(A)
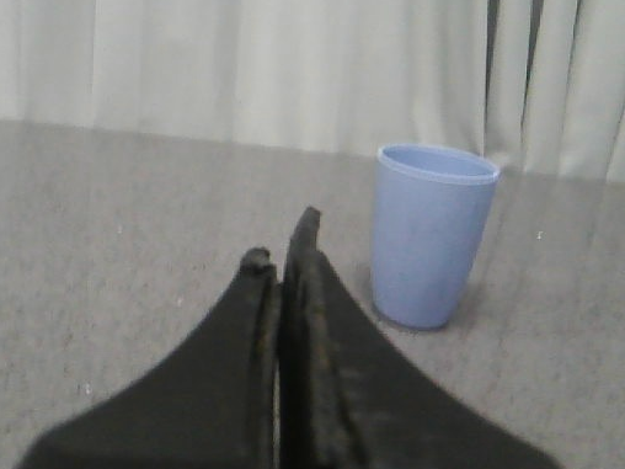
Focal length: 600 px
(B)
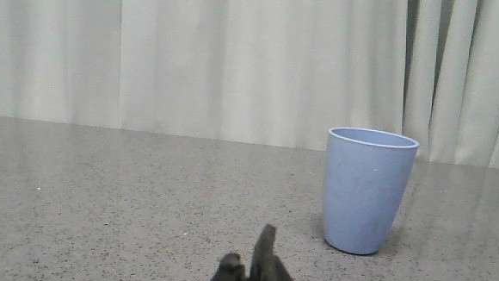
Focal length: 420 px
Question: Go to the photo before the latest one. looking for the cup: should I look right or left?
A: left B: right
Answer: B

